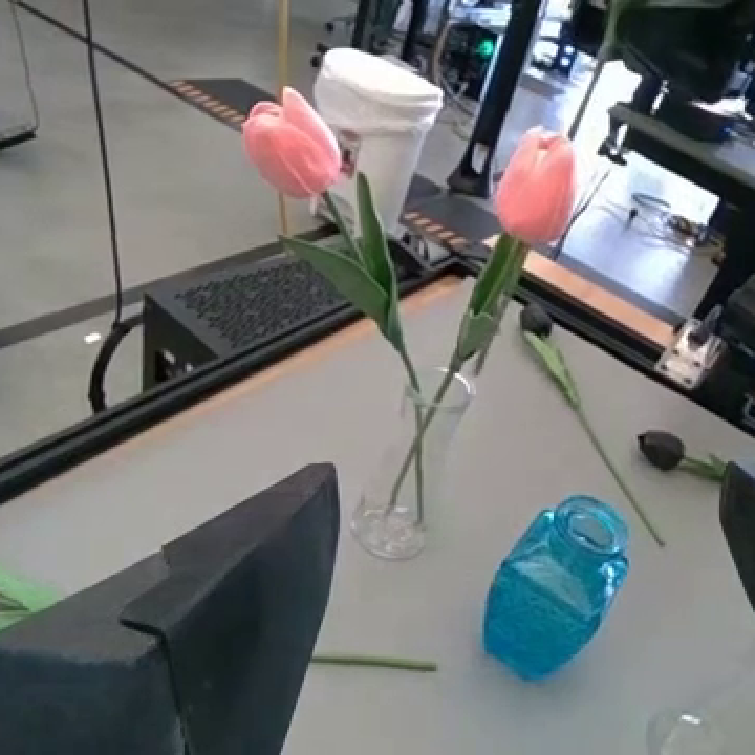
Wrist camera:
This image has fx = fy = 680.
<question>Suppose a coordinate system puts the pink tulip at (x=288, y=137) at a lower x than the blue vase at (x=565, y=567). Toward which image side, left or right, does x increase?
A) left B) right</question>
<answer>B</answer>
<question>In a photo editor, should I drag the green leaf at (x=13, y=588) right or left to bring it horizontally closer to the pink tulip at (x=288, y=137)?
A) right B) left</question>
<answer>A</answer>
<question>If the blue vase at (x=565, y=567) were shoved straight away from the green leaf at (x=13, y=588), which way would it slide in the camera's view, left or right?
A) right B) left</question>
<answer>A</answer>
